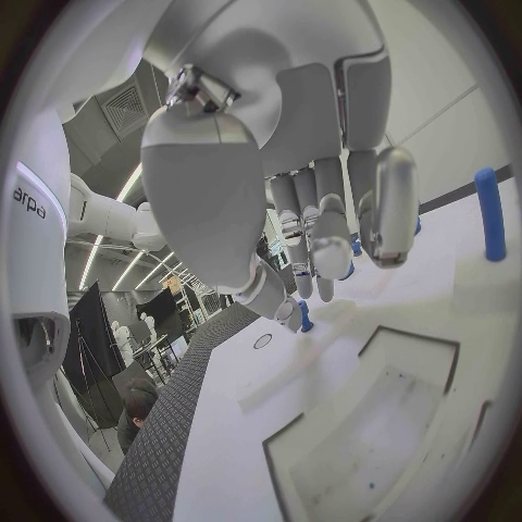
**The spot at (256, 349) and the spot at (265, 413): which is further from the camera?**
spot at (256, 349)

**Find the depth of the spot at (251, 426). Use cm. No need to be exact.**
6

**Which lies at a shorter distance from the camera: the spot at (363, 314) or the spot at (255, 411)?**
spot at (255, 411)

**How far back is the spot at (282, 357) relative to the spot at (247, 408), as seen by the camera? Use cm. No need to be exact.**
3

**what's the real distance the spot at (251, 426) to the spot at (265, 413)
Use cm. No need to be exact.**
1

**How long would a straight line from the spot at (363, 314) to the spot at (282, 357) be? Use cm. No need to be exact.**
7

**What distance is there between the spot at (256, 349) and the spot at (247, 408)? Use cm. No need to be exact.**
7

